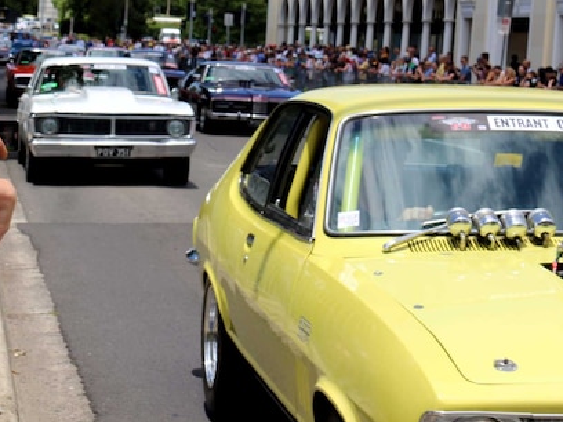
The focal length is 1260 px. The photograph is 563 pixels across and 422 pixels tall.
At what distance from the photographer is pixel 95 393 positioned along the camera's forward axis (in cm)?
672

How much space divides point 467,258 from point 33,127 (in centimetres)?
1166

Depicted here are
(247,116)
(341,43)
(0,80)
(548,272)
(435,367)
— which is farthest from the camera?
(341,43)

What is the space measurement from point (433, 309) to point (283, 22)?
6766cm

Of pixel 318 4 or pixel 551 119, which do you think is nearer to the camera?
pixel 551 119

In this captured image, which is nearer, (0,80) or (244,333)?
(244,333)

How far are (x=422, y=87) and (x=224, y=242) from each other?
48.5 inches

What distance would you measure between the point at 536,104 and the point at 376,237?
3.49 ft

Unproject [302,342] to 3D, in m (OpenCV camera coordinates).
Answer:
(0.07, 0.46, 4.44)

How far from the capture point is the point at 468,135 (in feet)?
16.8

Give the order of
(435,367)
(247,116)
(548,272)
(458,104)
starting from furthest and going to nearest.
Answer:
1. (247,116)
2. (458,104)
3. (548,272)
4. (435,367)

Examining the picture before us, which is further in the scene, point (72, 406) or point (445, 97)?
point (72, 406)

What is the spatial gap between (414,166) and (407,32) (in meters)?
47.2

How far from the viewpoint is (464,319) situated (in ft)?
12.7

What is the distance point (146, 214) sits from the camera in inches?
537

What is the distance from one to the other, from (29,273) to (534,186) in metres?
5.88

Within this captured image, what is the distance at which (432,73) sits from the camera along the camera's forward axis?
122 ft

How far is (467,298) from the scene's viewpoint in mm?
4095

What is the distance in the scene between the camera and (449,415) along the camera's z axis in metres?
3.41

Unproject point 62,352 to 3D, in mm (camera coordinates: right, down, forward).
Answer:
(-1322, 858, 7569)

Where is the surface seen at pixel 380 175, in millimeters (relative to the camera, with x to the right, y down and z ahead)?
(383, -138, 4966)

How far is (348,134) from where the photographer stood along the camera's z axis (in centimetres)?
508

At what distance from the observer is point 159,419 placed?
626 cm
